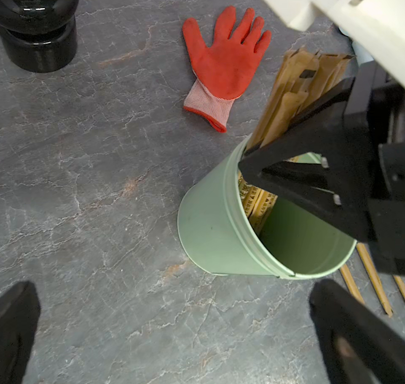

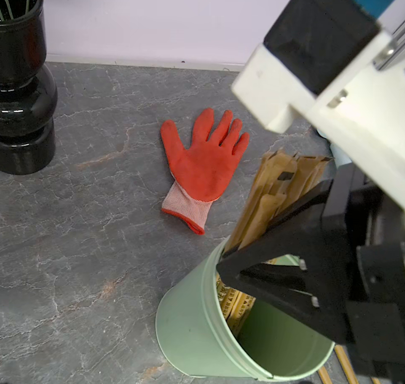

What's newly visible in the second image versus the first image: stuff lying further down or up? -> Up.
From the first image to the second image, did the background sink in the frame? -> Yes.
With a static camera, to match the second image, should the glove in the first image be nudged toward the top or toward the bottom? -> Toward the bottom.
